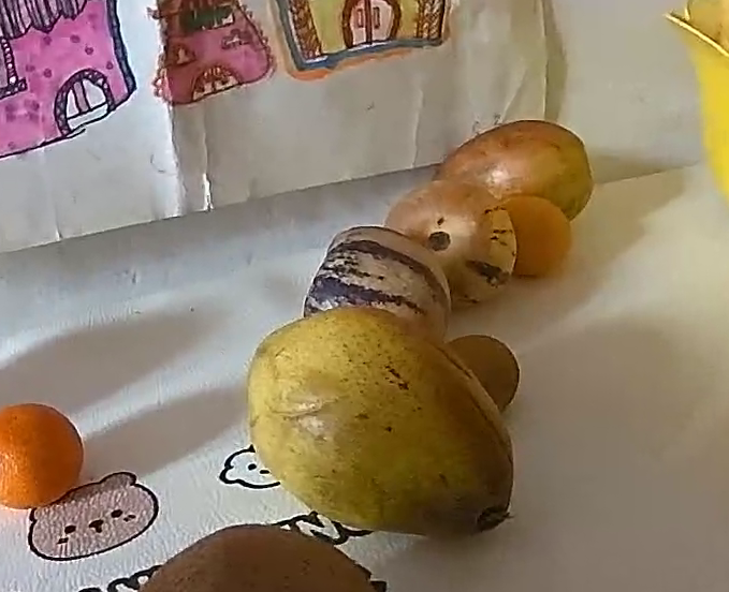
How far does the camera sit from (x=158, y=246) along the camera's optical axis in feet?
1.07

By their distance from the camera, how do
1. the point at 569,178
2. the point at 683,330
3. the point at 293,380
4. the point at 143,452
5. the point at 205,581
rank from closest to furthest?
the point at 205,581 < the point at 293,380 < the point at 143,452 < the point at 683,330 < the point at 569,178

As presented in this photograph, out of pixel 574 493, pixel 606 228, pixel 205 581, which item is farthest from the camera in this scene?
pixel 606 228

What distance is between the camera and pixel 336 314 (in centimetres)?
19.6

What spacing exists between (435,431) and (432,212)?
0.429 feet

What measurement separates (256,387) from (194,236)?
15.1 cm

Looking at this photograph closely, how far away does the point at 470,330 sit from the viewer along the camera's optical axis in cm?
29.3

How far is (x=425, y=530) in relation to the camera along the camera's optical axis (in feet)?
0.61

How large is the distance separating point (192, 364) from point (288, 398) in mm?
105

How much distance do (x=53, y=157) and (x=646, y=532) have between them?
24.4 cm

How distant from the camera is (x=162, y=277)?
0.33 metres

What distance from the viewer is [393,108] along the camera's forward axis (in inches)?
13.76

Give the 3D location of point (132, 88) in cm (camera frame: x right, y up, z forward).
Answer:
(-8.5, 8.3, 29.5)

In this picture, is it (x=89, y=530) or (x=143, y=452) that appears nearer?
(x=89, y=530)

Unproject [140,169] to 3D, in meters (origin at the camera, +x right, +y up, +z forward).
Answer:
(-0.086, 0.052, 0.306)

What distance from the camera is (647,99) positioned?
416 millimetres

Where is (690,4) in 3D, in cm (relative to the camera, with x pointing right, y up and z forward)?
(17.9, 16.5, 39.5)

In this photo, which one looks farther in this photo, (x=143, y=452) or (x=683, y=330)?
(x=683, y=330)

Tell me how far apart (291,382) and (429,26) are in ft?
0.70

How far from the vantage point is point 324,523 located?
0.21m

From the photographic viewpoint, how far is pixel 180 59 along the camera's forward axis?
0.30 meters

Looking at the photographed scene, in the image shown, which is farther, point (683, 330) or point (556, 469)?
point (683, 330)

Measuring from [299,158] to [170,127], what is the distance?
5.7 cm
